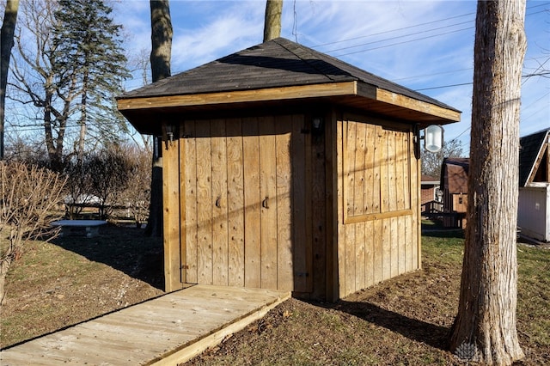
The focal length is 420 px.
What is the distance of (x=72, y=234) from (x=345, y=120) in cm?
834

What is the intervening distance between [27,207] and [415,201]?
579 cm

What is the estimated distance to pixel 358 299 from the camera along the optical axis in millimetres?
5008

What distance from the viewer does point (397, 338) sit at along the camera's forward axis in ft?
12.4

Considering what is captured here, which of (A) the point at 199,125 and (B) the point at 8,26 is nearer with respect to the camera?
(A) the point at 199,125

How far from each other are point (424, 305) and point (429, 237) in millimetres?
7312

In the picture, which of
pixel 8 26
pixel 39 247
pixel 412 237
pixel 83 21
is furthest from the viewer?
pixel 83 21

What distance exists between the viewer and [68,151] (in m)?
21.1

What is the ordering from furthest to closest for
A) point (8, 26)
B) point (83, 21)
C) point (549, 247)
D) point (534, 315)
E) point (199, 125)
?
1. point (83, 21)
2. point (8, 26)
3. point (549, 247)
4. point (199, 125)
5. point (534, 315)

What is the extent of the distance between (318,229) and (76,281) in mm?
3654

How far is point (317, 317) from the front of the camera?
4.34 m

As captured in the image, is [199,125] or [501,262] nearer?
[501,262]

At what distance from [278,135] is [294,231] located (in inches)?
46.7

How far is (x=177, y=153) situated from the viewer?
18.2ft

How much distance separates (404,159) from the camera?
249 inches

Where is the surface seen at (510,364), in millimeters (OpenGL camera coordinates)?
(1786, -1381, -3191)

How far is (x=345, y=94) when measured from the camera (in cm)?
437

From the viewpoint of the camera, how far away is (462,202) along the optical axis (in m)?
16.9

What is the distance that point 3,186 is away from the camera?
515 cm

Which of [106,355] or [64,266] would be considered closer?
[106,355]

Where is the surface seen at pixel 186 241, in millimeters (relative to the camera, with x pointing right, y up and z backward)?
(-1176, -778, -5551)

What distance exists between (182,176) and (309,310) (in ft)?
7.81

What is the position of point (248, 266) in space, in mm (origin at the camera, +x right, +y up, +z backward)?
(-328, -1049, -5258)
